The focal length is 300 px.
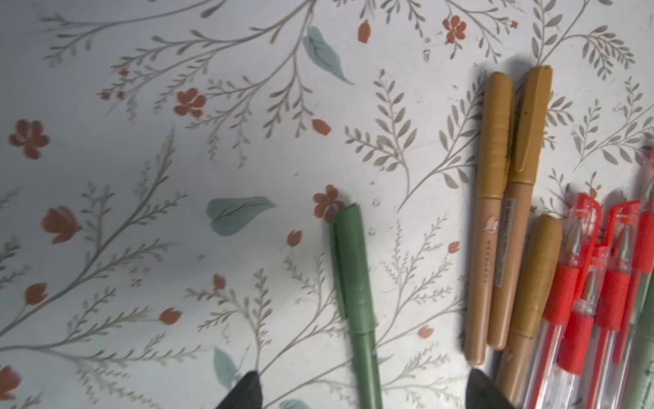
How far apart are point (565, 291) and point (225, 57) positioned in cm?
20.1

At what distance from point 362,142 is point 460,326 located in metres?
0.10

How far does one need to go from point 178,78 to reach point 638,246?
0.25m

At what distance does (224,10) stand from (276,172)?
77 millimetres

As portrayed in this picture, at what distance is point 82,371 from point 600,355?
26.0cm

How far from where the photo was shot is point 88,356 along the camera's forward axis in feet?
0.51

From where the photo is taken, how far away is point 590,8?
15.0 cm

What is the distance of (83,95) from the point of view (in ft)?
0.52

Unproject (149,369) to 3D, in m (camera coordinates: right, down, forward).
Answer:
(-0.084, 0.075, 0.154)

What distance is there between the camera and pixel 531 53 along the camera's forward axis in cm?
15.1

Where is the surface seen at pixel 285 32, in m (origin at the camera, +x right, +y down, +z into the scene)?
(-0.019, -0.079, 0.154)

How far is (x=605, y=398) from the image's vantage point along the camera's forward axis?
140 millimetres

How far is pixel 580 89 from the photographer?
0.15 metres

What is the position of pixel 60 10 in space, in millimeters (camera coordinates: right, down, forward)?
(-121, -84, 158)

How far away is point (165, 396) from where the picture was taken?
0.504 feet

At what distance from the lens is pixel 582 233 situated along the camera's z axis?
14.0cm

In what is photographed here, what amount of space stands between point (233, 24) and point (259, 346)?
14.8cm

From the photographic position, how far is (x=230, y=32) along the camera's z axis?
0.15 meters
